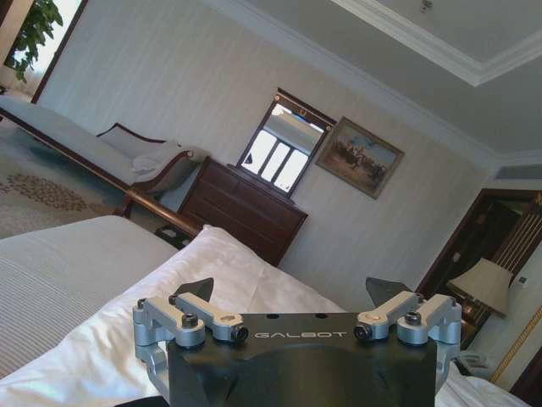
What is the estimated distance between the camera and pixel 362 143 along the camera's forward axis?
11.967ft

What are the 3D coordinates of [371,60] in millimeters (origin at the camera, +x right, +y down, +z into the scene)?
(951, -1398, 3190)

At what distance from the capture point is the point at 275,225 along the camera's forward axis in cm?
328.9

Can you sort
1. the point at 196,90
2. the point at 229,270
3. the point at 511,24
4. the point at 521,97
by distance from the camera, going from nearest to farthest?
the point at 229,270 → the point at 511,24 → the point at 521,97 → the point at 196,90

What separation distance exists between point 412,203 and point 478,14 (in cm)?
197.9

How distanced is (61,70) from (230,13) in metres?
1.969

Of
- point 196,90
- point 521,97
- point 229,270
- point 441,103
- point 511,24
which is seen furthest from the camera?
point 196,90

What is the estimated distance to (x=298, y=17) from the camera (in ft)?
10.408

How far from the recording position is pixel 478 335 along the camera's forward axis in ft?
8.443

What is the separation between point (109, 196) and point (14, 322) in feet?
8.908

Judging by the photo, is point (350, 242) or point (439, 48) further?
point (350, 242)

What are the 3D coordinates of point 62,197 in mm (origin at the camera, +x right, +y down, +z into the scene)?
(-1672, -68, 2645)

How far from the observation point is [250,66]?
361.1 centimetres

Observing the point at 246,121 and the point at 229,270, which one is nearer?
the point at 229,270

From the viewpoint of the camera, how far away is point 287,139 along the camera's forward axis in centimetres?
364.9

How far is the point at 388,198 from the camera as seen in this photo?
3.699 meters

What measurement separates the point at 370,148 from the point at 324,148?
1.638ft

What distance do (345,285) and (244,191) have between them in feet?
5.245

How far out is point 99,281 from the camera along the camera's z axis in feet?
3.642

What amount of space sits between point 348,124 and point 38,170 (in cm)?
302.3

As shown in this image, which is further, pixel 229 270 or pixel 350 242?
pixel 350 242

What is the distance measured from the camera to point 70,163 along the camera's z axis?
354.9 centimetres

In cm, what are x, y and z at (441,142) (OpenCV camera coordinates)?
(184.8, -69.5, 362.7)
